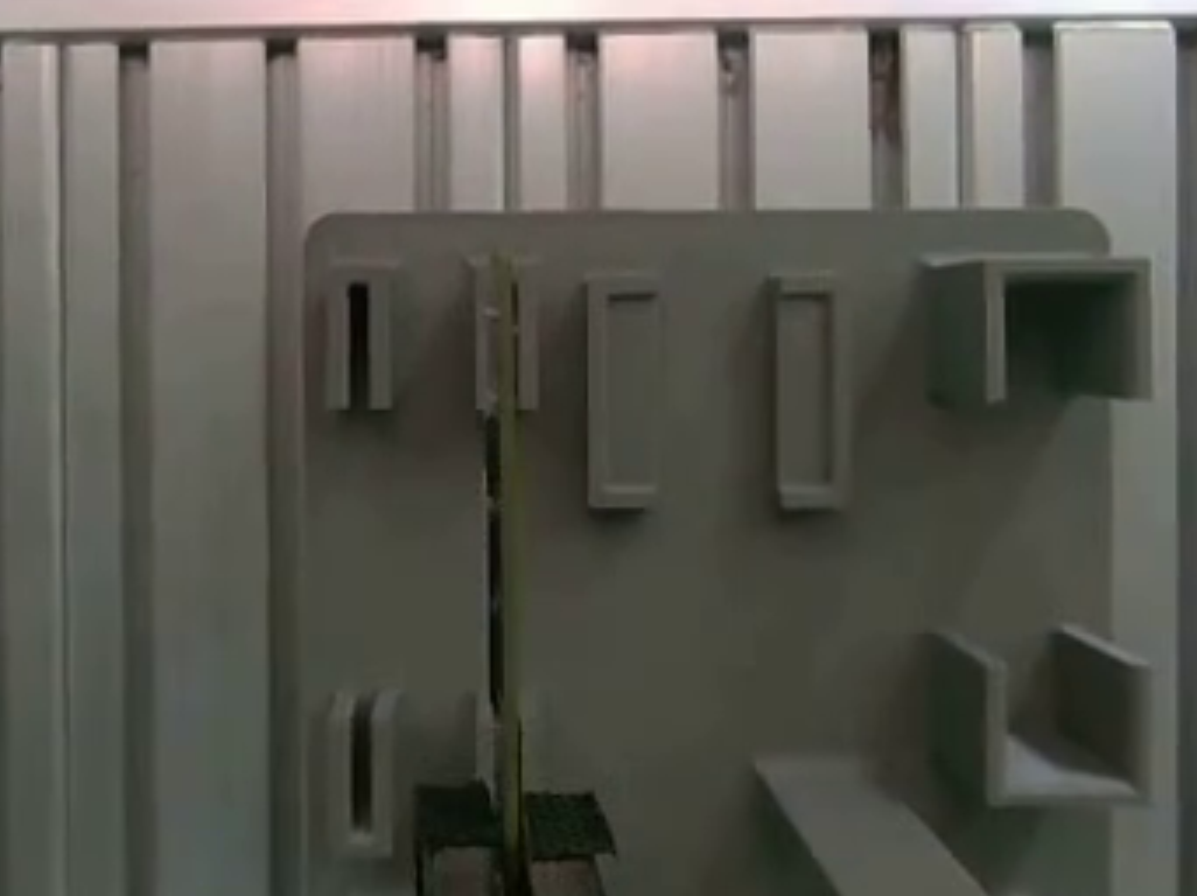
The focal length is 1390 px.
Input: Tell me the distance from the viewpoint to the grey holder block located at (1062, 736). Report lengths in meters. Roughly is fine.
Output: around 0.35 m
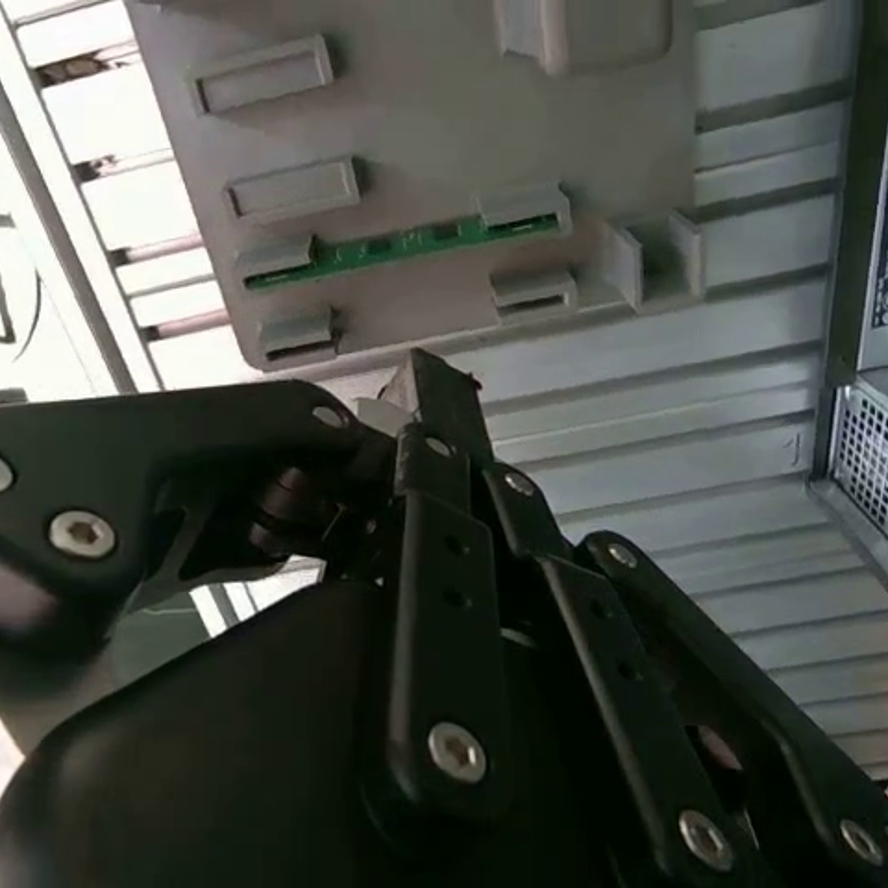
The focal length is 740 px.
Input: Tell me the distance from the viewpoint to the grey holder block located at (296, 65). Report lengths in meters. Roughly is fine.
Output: around 0.29 m
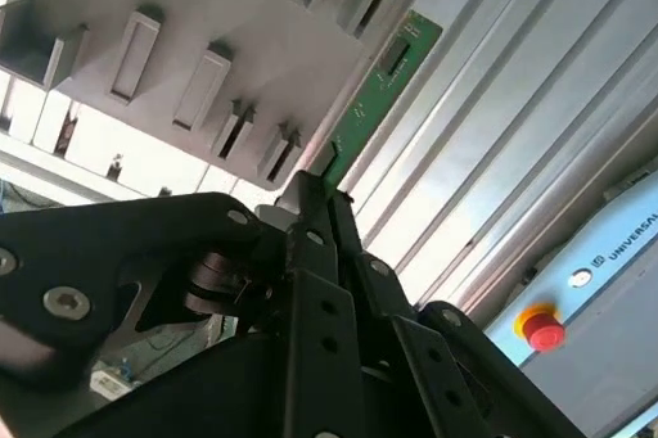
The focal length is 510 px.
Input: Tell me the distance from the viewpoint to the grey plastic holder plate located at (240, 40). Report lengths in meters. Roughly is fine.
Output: around 0.32 m
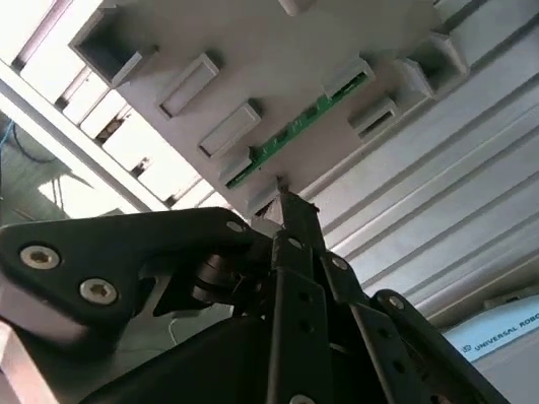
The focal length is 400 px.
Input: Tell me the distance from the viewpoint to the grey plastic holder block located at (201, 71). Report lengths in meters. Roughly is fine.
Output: around 0.30 m
